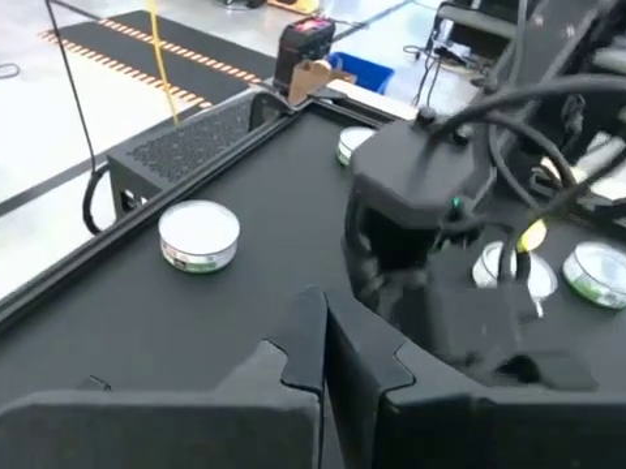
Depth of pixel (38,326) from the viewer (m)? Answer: 0.36 m.
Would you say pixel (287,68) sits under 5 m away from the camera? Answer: Yep.
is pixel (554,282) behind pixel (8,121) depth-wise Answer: Nope.
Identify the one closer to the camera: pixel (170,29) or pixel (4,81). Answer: Pixel (4,81).
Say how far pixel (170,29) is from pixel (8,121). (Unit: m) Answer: 1.73 m.
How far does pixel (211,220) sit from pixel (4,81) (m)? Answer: 2.63 m.
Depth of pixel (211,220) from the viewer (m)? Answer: 0.46 m.
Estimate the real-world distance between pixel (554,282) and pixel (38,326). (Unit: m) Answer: 0.55 m.
